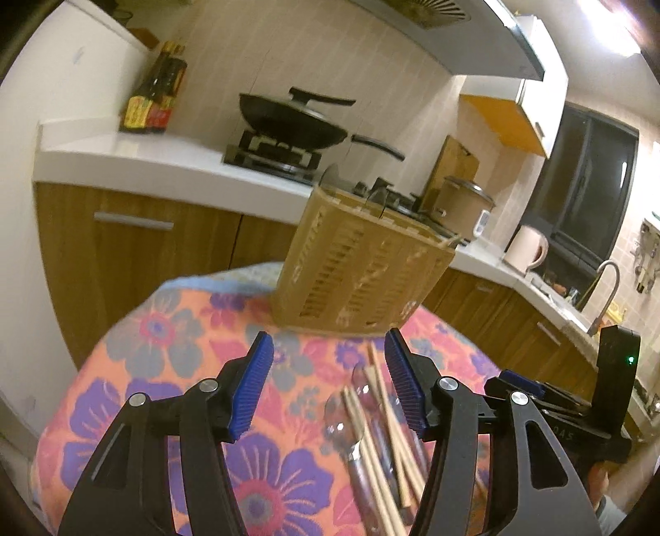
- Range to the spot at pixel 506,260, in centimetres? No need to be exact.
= 108
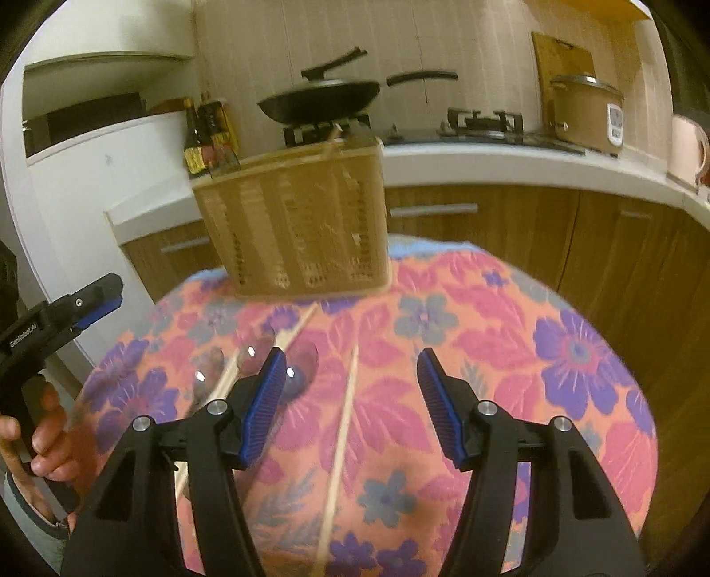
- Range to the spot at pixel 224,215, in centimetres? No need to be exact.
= 24
